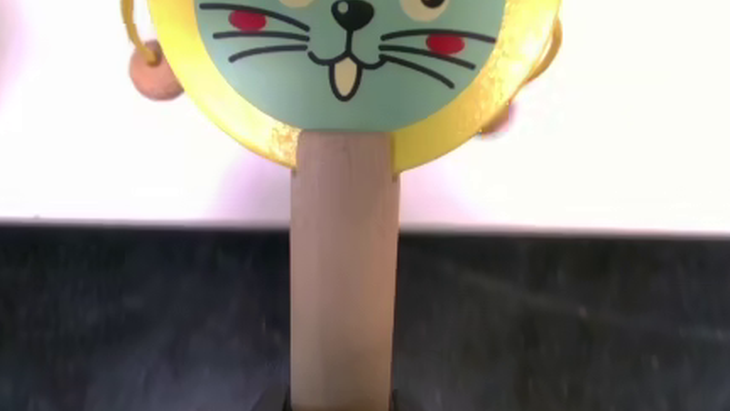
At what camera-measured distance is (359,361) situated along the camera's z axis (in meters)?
0.080

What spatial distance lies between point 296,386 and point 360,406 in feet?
0.033

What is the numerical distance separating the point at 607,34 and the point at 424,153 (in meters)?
0.154

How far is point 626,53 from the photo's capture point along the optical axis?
19.8 centimetres

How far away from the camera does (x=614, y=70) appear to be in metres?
0.196

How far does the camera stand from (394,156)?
0.251 feet

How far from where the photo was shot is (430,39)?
0.237ft

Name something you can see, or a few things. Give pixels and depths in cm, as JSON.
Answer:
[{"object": "wooden handle", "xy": [345, 281], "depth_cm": 7.8}, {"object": "cat-face rattle drum", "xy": [347, 14], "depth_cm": 7.2}]

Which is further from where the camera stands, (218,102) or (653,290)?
(653,290)

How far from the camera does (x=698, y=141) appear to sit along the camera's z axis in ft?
0.639

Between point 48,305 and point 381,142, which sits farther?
point 48,305

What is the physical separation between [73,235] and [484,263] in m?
0.137

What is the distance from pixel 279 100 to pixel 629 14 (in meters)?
0.173

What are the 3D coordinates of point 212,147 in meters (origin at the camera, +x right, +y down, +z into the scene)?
(-0.050, -0.018, 0.178)

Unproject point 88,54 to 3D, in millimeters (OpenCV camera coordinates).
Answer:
(-90, -49, 178)

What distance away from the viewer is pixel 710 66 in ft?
0.657

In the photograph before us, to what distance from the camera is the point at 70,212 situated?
16.9 centimetres
